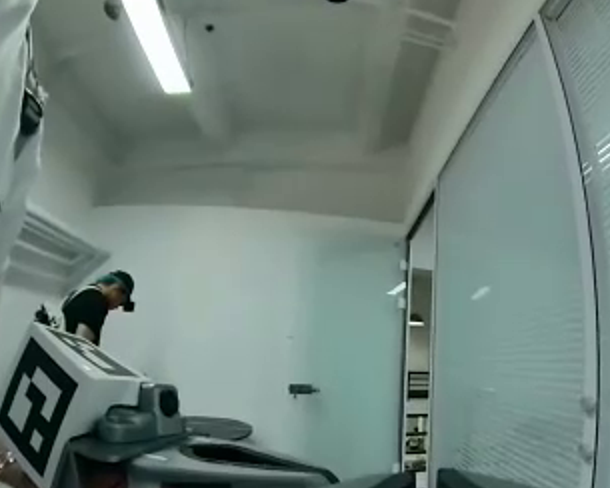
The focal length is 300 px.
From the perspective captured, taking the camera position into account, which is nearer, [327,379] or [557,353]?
[557,353]

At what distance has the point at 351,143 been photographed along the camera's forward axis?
3392mm

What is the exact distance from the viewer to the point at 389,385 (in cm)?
228.3

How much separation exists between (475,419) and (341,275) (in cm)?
197.0

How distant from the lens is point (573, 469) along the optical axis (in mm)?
328

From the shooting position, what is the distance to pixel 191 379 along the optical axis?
262.6 cm

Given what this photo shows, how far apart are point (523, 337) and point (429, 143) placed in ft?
6.111

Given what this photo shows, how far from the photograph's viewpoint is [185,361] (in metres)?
2.695

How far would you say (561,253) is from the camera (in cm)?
55.3

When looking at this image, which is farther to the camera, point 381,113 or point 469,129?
point 381,113

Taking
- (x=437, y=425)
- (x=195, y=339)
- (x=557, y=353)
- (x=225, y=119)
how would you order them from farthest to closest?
1. (x=225, y=119)
2. (x=195, y=339)
3. (x=437, y=425)
4. (x=557, y=353)

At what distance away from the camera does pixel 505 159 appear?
3.113 ft

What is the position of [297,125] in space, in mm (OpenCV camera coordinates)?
(-129, -1256, 3406)

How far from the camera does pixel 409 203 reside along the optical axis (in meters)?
2.666

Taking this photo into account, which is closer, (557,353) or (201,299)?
(557,353)

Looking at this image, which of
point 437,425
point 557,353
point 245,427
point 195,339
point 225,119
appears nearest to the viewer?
point 557,353

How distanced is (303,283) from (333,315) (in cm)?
39.6

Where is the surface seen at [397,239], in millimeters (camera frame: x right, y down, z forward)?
(844, -69, 2821)

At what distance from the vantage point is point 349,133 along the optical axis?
343.6 centimetres

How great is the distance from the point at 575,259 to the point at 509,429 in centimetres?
53.5

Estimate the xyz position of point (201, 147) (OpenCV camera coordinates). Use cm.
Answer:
(-115.5, -106.0, 358.1)

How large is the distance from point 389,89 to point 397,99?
324mm

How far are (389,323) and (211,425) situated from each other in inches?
66.73
